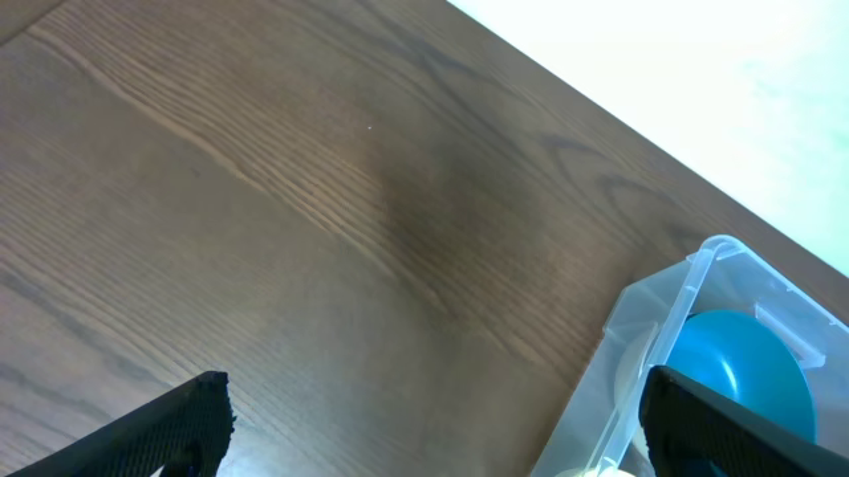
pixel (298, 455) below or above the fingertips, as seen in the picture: below
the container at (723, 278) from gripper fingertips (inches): 16.6
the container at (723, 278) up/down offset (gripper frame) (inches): down 5.5
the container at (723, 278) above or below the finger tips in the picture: above
